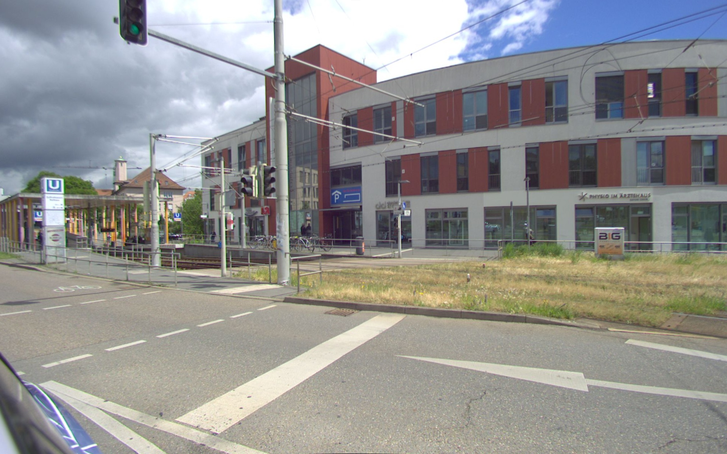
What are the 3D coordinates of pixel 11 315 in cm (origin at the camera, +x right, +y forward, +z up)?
(-656, 715, -165)

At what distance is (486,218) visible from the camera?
2514 centimetres

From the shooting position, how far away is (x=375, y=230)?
95.2 ft

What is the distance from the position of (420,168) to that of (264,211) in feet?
52.8

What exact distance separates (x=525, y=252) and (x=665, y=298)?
11342mm

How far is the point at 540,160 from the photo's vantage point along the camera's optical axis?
2390 centimetres

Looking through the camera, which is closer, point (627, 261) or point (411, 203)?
point (627, 261)

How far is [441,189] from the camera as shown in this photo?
26177mm

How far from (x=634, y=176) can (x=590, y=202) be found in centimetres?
287

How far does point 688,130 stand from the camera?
22465mm

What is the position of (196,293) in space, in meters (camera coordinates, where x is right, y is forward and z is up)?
(-4.05, 9.48, -1.65)

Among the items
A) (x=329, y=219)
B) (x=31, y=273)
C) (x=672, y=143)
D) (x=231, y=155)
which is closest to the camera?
(x=31, y=273)

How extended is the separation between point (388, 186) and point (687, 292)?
21.3 meters

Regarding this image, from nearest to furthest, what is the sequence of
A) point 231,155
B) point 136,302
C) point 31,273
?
point 136,302 → point 31,273 → point 231,155

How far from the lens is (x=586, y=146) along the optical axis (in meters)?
23.3

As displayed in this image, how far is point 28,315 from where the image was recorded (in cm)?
709

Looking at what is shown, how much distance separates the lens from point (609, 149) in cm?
2305

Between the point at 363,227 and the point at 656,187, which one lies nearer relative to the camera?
the point at 656,187

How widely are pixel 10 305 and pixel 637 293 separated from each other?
13.5 m

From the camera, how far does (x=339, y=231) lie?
3644cm

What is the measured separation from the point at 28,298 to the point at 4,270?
11.7 meters

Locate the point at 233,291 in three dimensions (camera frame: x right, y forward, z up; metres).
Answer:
(-3.17, 9.67, -1.64)

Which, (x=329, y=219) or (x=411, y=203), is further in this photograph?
(x=329, y=219)
